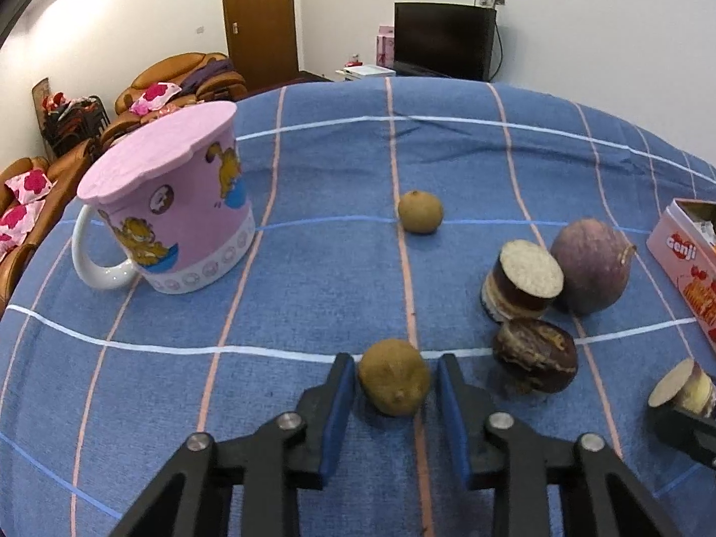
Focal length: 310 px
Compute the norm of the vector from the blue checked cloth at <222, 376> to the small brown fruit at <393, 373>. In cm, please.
8 cm

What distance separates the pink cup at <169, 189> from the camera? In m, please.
0.10 m

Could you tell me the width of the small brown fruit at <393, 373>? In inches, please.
1 in

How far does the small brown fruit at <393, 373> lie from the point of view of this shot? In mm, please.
103 mm

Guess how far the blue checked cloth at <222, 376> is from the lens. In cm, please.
12 cm

